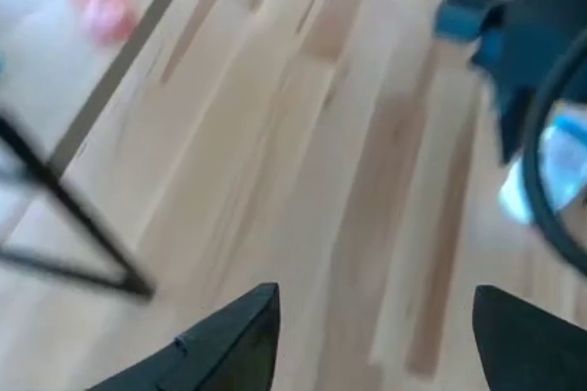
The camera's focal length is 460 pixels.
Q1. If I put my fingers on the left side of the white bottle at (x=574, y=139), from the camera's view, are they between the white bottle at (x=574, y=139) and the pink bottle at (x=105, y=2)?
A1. yes

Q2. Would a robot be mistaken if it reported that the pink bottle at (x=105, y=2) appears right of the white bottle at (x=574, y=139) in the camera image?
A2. yes

